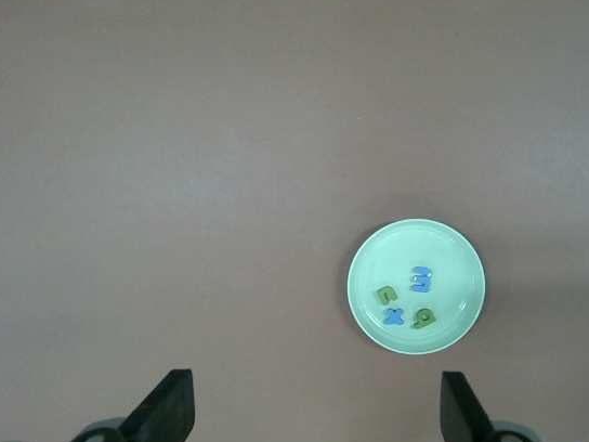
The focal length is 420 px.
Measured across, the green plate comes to 20 centimetres.
